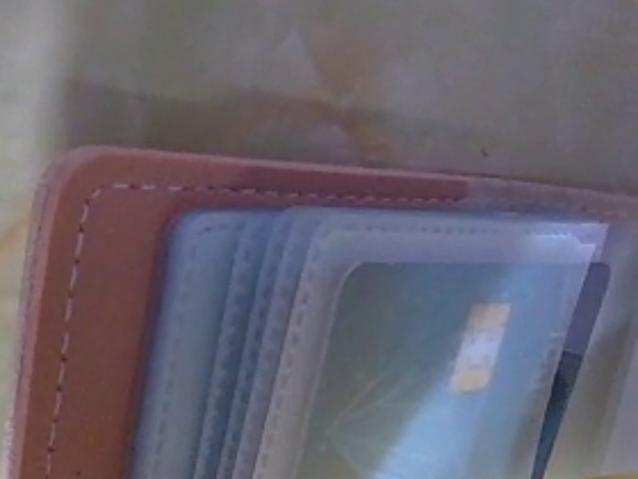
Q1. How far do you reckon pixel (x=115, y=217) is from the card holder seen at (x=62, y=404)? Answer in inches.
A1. Measured point to point, pixel (x=115, y=217) and the card holder seen at (x=62, y=404) are 0.7 inches apart.

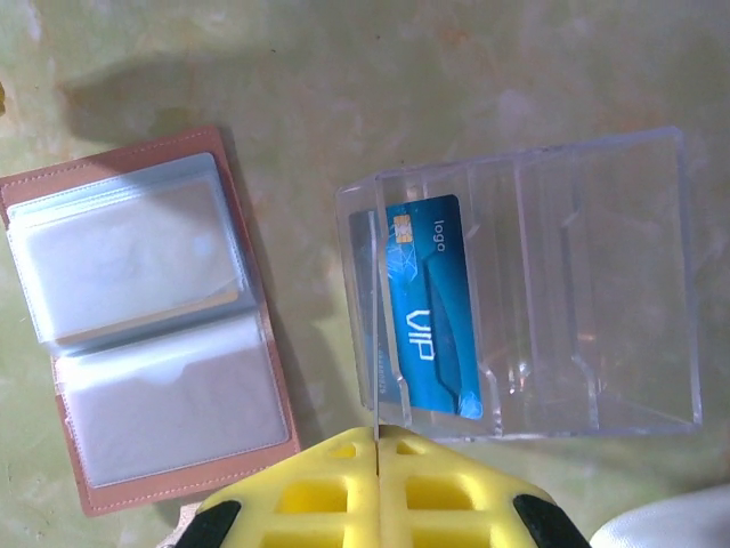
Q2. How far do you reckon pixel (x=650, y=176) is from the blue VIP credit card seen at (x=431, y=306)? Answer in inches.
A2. Measured point to point, pixel (x=650, y=176) and the blue VIP credit card seen at (x=431, y=306) are 5.0 inches apart.

